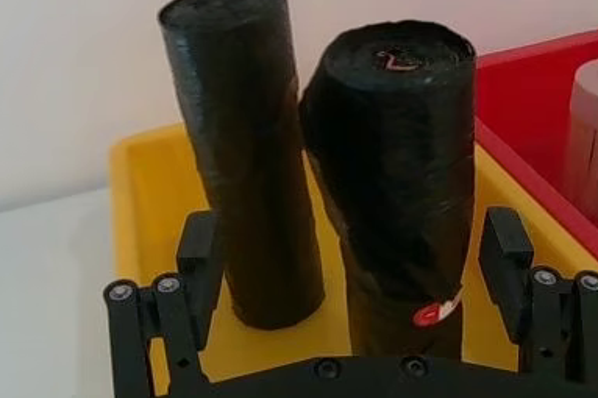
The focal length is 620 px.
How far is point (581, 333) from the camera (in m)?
0.14
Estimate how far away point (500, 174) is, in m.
0.31
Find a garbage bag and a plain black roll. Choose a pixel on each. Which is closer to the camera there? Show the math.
Garbage bag: pixel (394, 186), depth: about 18.9 cm
Plain black roll: pixel (239, 155), depth: about 25.4 cm
Compare the depths: 18.9 < 25.4
Closer: garbage bag
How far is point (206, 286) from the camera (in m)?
0.16
